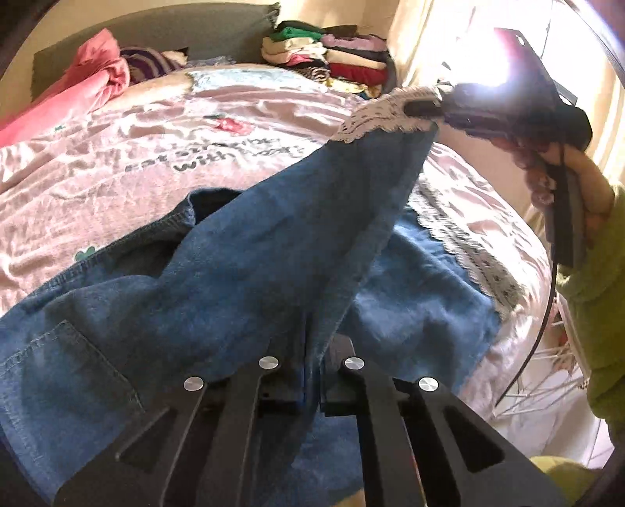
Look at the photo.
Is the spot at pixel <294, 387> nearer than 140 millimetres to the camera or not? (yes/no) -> yes
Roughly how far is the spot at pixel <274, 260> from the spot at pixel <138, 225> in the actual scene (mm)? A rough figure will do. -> 126
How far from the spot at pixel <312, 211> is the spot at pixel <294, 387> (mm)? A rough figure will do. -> 93
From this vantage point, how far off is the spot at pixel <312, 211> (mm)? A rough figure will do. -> 133
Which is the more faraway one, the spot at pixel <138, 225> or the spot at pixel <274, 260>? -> spot at pixel <138, 225>
